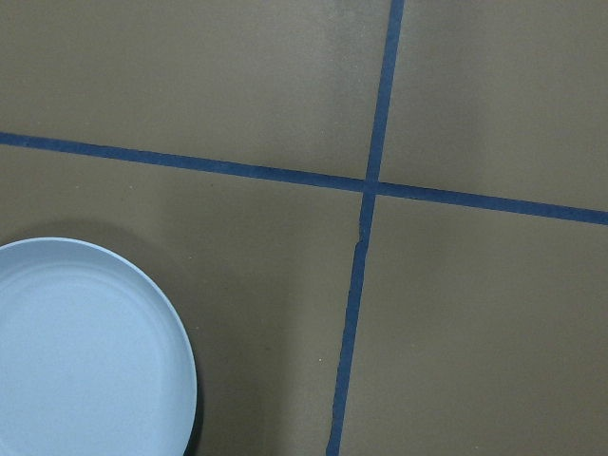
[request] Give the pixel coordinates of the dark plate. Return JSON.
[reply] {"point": null}
[request] Estimate how far from the lens the spot at pixel (542, 322) is. Report lengths in inches. Return JSON.
[reply] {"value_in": 13.4}
[request] Does this frame include the blue plate? Return JSON.
[reply] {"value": true}
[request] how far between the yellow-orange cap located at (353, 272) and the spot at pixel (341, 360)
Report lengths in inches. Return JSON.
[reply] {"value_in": null}
